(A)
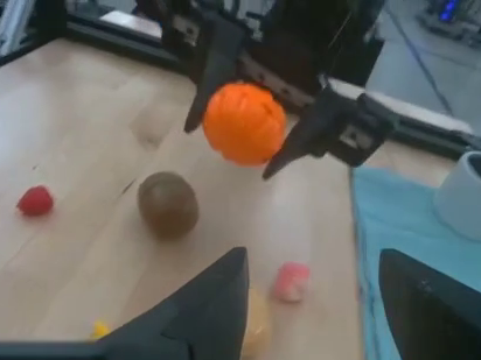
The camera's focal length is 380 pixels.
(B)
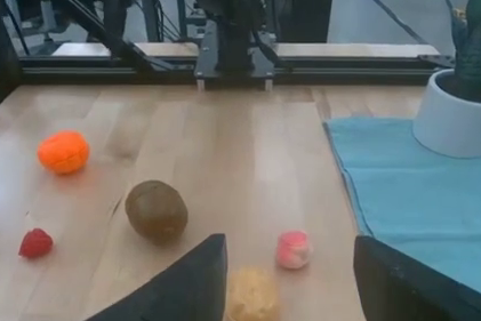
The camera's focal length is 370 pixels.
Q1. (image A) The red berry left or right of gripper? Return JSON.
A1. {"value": "left"}

